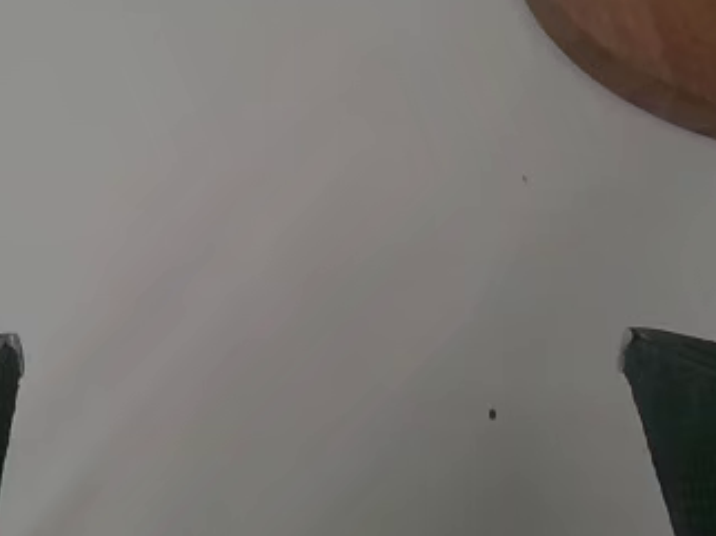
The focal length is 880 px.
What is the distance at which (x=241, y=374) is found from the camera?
194mm

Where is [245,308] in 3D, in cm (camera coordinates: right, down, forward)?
(-2.6, 0.9, 20.2)

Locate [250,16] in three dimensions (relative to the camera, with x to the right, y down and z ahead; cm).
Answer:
(-3.0, -7.0, 24.3)

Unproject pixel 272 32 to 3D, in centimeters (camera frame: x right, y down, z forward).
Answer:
(-2.4, -6.4, 24.0)

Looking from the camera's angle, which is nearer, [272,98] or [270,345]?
[270,345]

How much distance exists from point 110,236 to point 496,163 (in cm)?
9.6

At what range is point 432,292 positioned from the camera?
0.198 m

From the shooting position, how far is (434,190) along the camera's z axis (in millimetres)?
211

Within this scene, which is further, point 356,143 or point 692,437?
point 356,143

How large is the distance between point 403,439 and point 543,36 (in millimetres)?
112

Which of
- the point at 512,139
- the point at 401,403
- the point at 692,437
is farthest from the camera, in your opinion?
the point at 512,139

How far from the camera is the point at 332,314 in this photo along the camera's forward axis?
199 millimetres

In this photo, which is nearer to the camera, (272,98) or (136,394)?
(136,394)

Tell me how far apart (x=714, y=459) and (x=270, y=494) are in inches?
4.31

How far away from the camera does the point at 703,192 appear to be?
0.204 m

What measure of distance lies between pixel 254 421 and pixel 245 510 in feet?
0.064

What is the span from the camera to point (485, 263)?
0.657 feet

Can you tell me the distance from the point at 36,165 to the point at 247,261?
68 mm

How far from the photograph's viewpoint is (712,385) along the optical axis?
88 millimetres

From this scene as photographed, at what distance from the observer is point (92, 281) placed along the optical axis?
0.209 meters

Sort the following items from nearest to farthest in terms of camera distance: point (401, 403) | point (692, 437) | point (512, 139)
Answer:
point (692, 437) < point (401, 403) < point (512, 139)

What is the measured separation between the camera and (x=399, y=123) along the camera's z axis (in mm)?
221

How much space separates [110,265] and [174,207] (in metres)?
0.022
